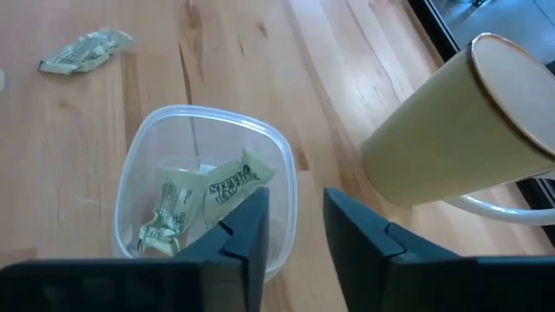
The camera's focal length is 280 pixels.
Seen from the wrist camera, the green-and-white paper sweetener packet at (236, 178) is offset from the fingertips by 3.5 cm left.
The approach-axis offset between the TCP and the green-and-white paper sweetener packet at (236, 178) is 6.2 cm.
